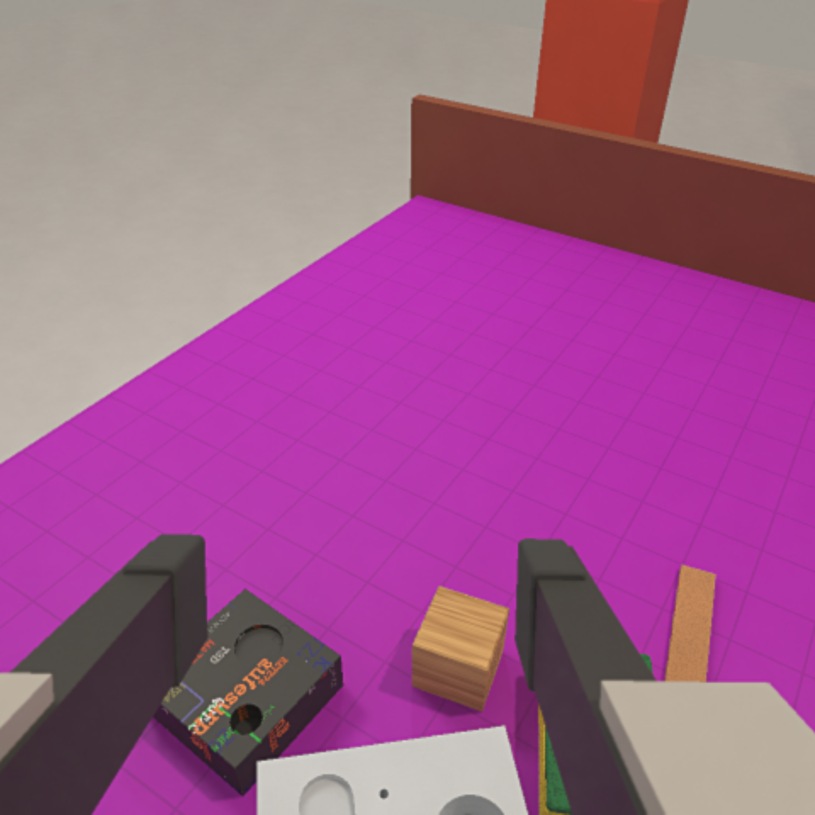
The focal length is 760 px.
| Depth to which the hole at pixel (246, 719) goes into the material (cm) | 1.5 |
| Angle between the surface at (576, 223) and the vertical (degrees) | 0 |
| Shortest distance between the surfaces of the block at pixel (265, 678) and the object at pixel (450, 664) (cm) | 4.2 |
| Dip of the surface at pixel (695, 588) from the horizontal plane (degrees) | 0 |
